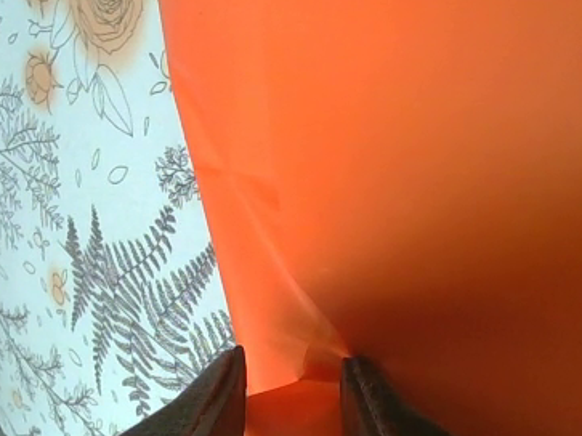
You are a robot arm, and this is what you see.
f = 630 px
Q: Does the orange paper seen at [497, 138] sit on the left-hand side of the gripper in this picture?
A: no
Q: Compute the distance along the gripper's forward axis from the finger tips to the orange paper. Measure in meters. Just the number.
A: 0.006
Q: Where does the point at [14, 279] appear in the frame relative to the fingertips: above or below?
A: above
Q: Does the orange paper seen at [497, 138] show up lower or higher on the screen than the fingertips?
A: higher
